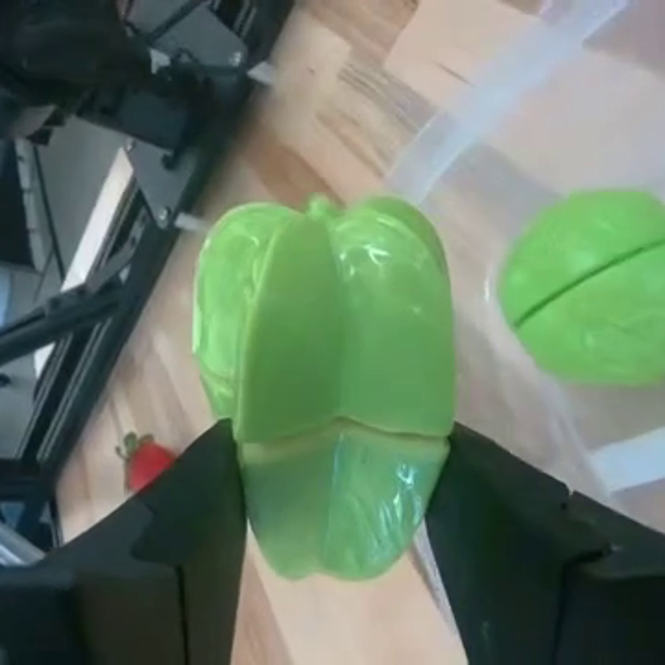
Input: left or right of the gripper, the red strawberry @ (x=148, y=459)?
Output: From what I can see, left.
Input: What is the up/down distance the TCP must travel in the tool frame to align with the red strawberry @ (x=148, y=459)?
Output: A correction of 143mm down.
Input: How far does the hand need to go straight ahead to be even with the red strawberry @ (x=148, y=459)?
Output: I'd say 220mm.
